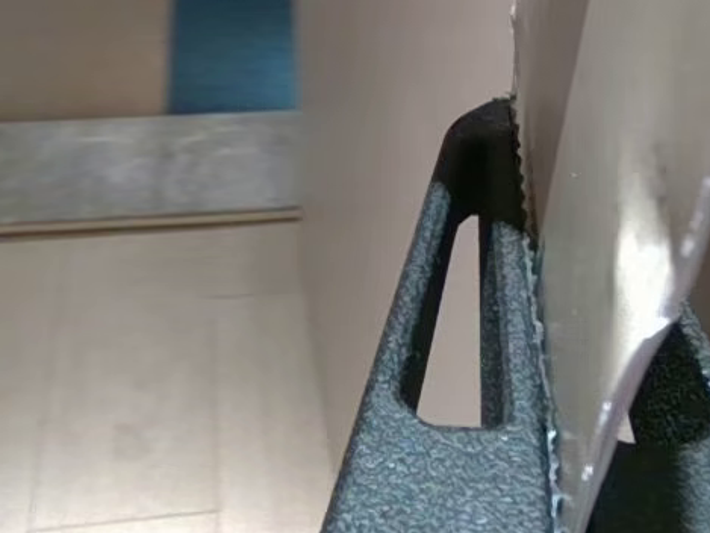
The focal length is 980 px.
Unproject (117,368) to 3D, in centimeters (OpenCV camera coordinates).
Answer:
(-28.2, 12.0, 121.6)

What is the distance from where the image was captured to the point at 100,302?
1285 mm

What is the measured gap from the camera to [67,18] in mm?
1693

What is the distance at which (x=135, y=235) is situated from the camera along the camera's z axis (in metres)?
1.361

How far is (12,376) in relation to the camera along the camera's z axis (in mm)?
1216

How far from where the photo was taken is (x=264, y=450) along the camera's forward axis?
1128 millimetres

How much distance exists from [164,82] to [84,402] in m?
0.593

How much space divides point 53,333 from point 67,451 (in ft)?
0.573

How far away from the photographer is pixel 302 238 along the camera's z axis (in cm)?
129.4

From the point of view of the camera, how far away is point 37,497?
1.108m

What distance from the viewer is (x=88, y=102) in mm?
1542

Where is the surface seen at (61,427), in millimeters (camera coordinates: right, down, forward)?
(-332, 181, 1165)

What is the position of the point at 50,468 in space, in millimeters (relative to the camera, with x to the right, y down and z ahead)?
(-334, 221, 1133)

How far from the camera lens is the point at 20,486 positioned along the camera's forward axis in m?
1.117
